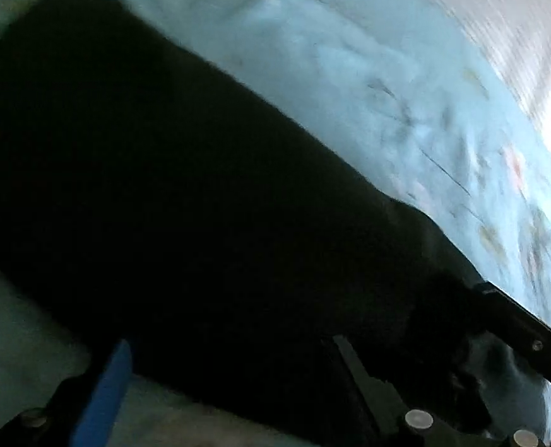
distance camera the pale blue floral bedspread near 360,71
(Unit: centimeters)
36.1 centimeters.
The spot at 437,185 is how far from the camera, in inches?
The spot at 437,185 sits about 14.5 inches away.
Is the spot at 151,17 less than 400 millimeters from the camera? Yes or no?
yes
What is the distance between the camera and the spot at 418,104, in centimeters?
I'd say 41.2 centimeters.
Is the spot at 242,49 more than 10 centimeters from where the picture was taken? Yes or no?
yes
